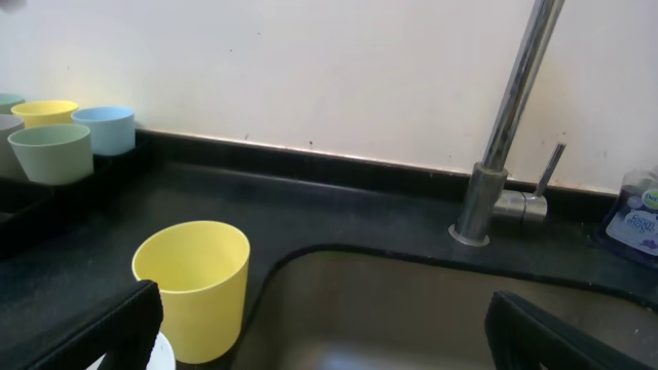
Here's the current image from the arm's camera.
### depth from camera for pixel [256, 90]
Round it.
0.47 m

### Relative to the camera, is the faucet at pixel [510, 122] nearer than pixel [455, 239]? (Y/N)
Y

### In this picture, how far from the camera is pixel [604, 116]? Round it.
0.42 m

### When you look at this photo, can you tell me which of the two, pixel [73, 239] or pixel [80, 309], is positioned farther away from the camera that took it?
pixel [73, 239]

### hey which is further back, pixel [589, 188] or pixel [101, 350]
pixel [589, 188]

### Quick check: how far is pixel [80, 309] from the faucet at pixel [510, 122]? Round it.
0.43 m

